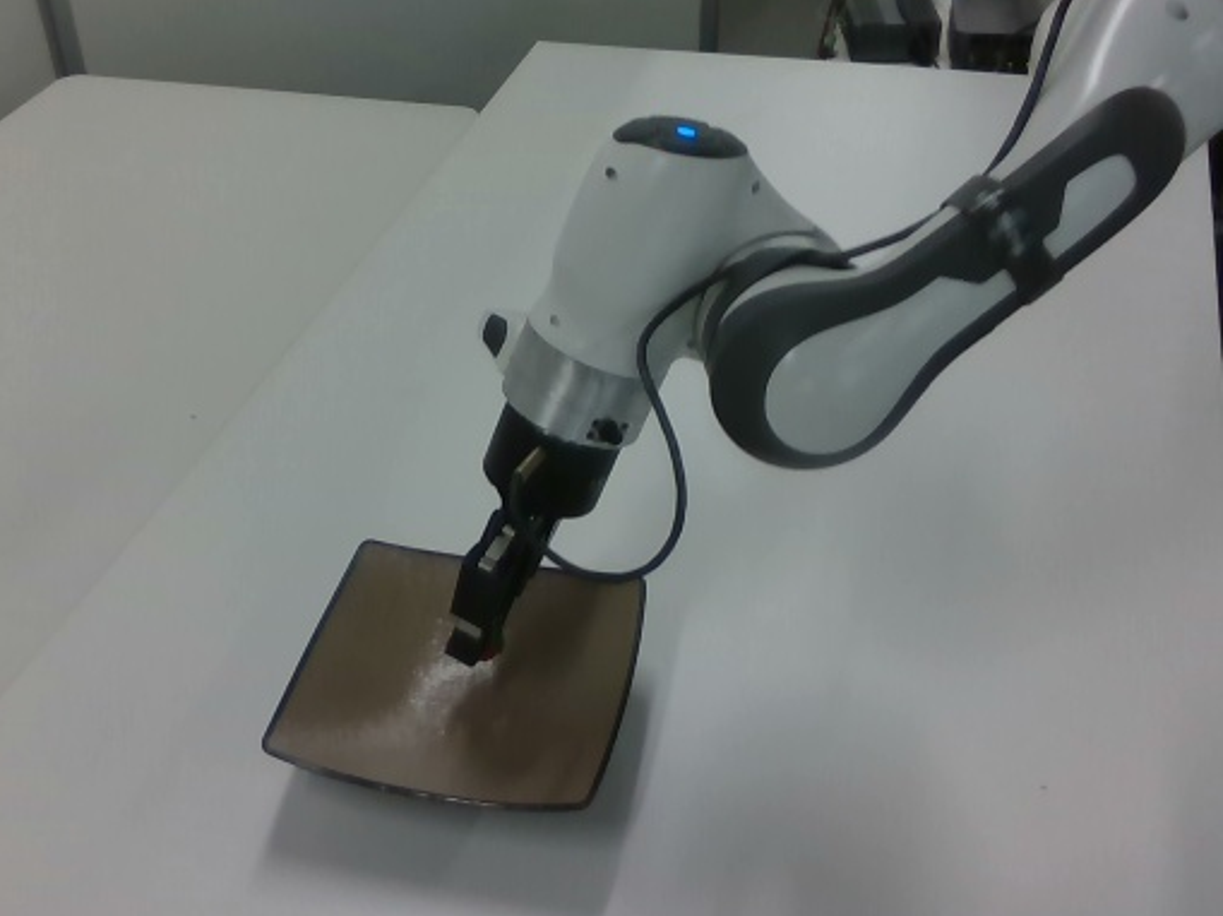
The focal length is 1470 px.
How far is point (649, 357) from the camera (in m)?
0.809
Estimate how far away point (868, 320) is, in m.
0.712
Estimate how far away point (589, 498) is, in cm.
86.2
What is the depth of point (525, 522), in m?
0.859
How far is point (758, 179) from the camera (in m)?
0.784
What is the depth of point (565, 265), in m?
0.797
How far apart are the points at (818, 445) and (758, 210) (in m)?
0.140
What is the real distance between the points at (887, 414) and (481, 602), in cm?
26.3
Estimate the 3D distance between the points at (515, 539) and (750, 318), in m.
0.207
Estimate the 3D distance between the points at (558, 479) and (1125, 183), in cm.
33.1
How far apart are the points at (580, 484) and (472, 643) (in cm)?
13.3
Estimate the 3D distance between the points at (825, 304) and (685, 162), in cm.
10.7
